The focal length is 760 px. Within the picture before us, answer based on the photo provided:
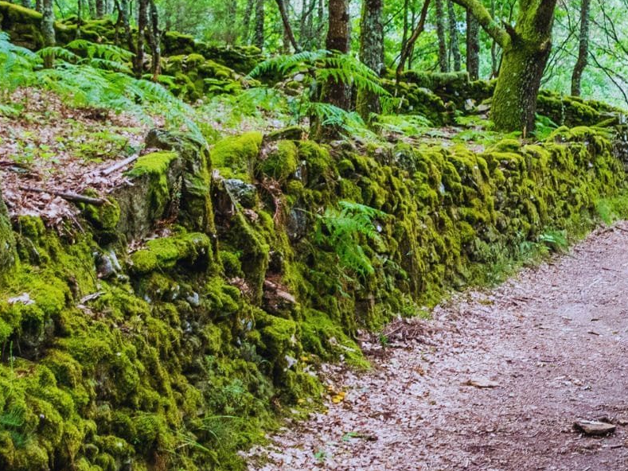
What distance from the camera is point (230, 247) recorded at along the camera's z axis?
6.33 meters

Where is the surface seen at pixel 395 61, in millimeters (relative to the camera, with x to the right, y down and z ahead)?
(1794, -3979, 18147)

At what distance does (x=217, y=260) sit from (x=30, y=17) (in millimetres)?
10937

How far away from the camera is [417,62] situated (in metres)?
31.0

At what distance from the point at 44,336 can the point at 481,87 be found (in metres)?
17.0

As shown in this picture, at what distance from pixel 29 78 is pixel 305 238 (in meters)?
3.08

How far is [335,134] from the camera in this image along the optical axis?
872cm

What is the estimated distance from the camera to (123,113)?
7.83 meters

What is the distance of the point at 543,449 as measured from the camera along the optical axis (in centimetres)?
554

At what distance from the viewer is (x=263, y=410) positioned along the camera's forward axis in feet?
18.8

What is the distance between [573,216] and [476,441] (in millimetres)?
9208

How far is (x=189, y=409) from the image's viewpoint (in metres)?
4.98

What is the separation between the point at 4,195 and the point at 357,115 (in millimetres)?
5035

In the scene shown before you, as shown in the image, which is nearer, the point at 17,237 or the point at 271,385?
the point at 17,237

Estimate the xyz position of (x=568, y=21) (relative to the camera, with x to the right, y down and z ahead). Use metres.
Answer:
(9.66, -8.19, 31.38)

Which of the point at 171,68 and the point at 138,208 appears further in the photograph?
the point at 171,68

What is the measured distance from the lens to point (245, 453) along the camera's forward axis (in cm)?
523

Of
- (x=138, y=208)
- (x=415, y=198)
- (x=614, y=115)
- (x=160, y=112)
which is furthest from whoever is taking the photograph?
(x=614, y=115)

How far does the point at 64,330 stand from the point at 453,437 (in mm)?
3143

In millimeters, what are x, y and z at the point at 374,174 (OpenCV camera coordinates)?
(652, -677, 8803)

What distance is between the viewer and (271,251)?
6849 mm

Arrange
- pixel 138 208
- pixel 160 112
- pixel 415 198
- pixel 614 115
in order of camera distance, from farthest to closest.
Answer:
pixel 614 115
pixel 415 198
pixel 160 112
pixel 138 208

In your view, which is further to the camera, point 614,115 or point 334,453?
point 614,115
